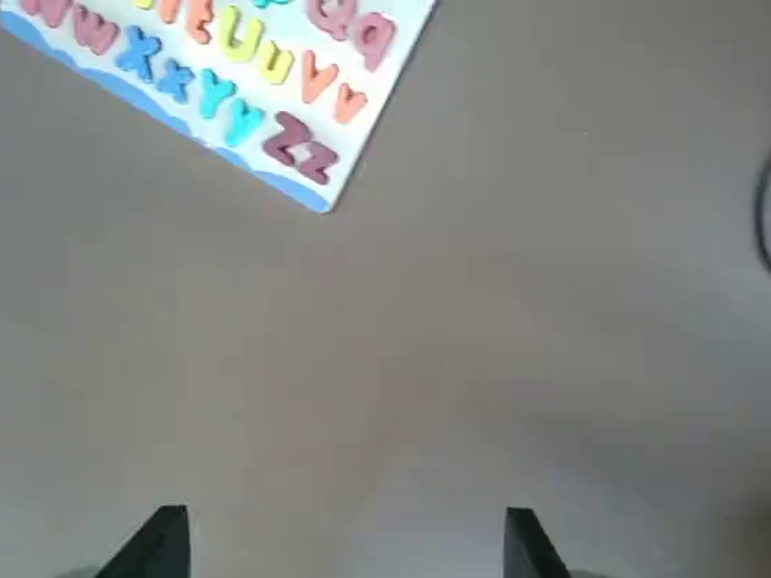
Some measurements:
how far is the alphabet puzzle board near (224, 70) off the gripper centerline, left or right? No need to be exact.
left 0.11 m
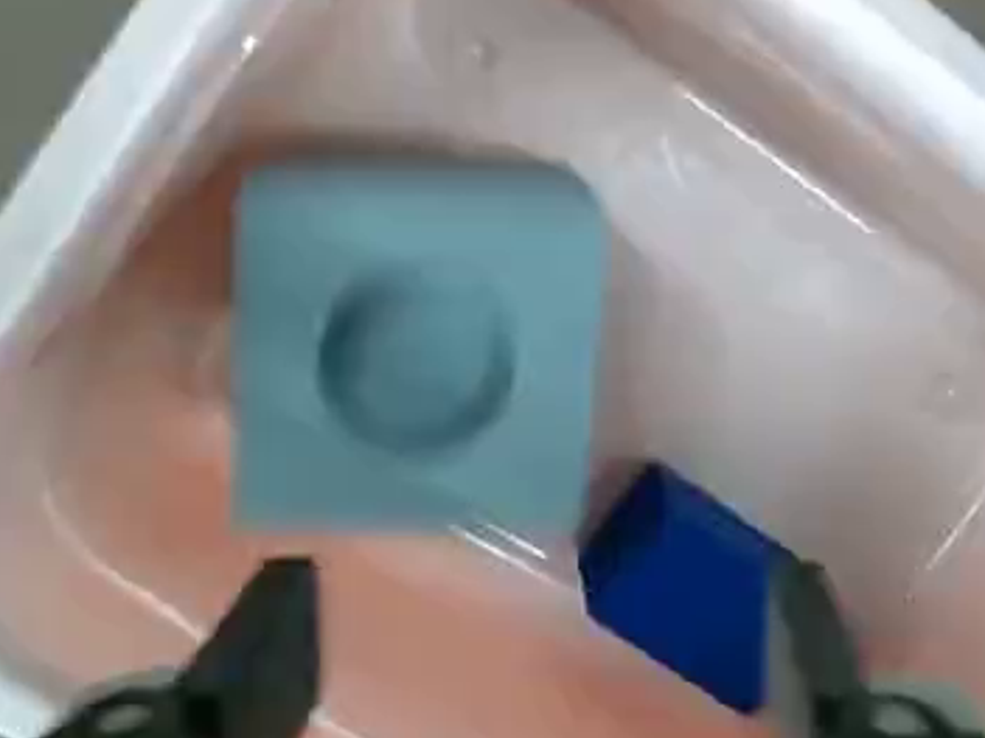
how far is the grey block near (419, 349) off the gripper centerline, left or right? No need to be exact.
left 0.05 m
